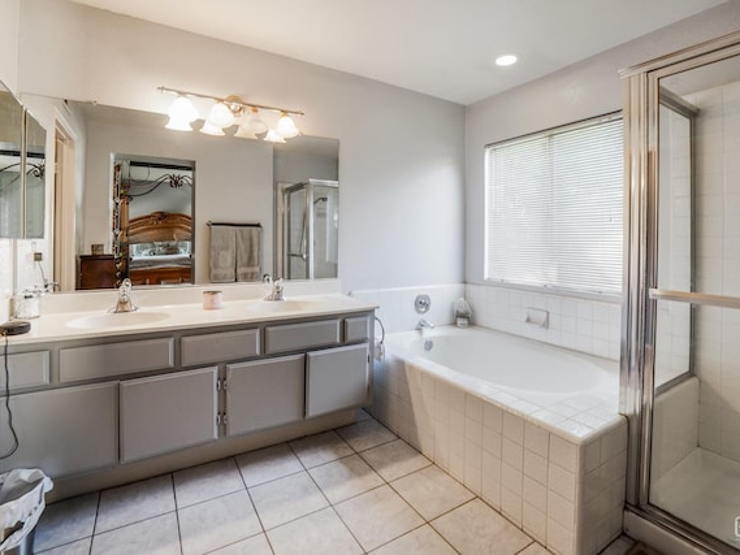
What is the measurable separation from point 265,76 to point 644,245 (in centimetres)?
241

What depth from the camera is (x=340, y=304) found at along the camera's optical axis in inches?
98.5

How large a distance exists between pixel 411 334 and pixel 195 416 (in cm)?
172

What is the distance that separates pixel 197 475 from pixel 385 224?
2.09 meters

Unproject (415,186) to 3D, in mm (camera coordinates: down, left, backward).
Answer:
(-762, -380, -3206)

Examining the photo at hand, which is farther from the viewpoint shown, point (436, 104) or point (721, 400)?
point (436, 104)

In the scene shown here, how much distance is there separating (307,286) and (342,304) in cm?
39

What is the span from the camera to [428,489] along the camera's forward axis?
195cm

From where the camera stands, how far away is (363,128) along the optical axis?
2.93 m

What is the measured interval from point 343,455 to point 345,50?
255 centimetres

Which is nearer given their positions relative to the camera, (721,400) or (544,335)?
(721,400)

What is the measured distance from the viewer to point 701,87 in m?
1.81

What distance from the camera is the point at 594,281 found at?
102 inches

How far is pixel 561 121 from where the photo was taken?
2.72m

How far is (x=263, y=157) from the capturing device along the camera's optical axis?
102 inches

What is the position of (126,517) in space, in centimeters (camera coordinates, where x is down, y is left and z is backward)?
(108, 109, -172)

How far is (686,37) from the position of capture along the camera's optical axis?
2118 mm

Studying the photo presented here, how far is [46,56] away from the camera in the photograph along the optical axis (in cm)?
200

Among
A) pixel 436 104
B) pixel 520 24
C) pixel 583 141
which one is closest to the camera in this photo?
pixel 520 24

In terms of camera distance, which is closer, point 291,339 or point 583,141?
point 291,339

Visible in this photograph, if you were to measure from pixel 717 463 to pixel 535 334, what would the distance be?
1.27 metres

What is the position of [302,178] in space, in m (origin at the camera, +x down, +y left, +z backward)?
(-0.70, 0.48, -2.70)

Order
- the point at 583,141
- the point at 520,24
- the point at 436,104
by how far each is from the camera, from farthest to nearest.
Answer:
the point at 436,104 > the point at 583,141 > the point at 520,24
